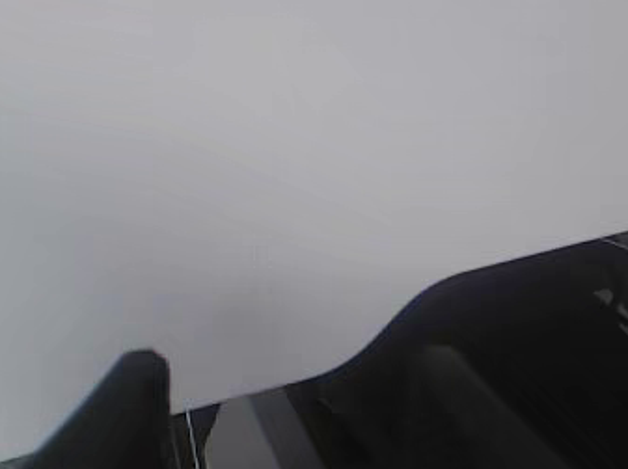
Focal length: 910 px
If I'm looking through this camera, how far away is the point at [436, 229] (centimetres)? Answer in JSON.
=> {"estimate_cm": 33.9}
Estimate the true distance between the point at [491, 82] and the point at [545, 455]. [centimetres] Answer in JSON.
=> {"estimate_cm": 25.8}
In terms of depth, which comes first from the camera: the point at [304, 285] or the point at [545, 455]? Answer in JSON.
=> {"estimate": "point at [545, 455]"}
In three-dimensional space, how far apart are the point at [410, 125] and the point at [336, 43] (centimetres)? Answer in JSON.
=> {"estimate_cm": 4.0}
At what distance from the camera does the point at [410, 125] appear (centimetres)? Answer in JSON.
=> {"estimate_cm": 33.1}
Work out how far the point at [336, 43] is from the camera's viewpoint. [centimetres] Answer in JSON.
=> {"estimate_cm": 32.1}
